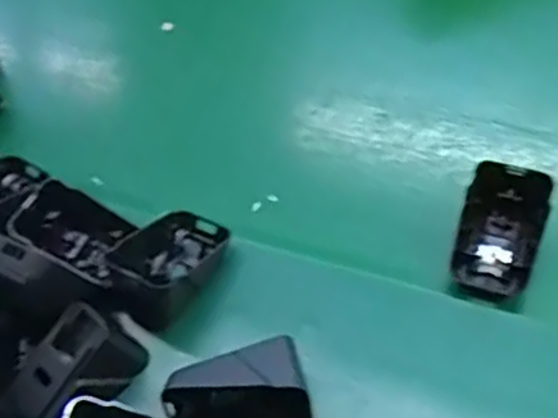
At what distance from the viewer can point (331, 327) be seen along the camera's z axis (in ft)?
1.319

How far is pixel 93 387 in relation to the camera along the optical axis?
0.374 metres

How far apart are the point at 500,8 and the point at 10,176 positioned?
1.892 ft

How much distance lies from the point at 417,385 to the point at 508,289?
0.246ft

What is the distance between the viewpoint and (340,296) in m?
0.416

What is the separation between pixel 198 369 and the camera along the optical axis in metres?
0.351

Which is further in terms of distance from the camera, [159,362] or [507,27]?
[507,27]

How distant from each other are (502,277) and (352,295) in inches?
3.20

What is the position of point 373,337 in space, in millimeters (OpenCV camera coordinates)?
(50, 68, 399)

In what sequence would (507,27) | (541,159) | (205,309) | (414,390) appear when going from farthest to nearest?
(507,27)
(541,159)
(205,309)
(414,390)

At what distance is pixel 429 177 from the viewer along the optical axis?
0.462 m

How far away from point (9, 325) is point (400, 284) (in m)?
0.218

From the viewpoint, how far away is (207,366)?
35.3 centimetres

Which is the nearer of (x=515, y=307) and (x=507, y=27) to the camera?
(x=515, y=307)

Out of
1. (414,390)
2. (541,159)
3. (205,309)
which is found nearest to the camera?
(414,390)

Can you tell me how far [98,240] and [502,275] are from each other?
23.0 cm

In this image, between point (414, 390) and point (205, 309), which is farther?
point (205, 309)

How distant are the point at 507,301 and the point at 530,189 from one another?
62mm

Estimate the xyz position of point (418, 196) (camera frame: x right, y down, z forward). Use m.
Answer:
(0.084, -0.007, 0.454)

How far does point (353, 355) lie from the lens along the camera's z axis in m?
0.387

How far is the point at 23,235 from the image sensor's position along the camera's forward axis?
0.411 metres

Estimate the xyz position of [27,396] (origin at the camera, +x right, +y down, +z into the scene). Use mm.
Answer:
(-124, 93, 373)

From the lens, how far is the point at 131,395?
1.282 ft
